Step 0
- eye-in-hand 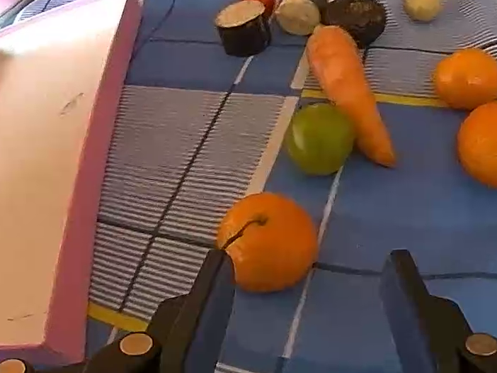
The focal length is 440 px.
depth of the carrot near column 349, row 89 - 21.9 cm
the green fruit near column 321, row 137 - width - 3.1 cm
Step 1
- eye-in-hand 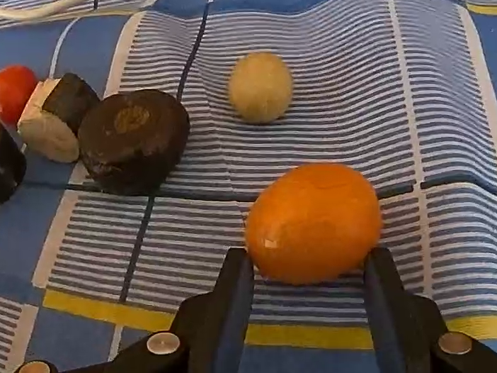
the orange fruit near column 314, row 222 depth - 11.0 cm
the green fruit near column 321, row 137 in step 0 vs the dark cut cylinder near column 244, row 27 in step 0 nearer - the green fruit
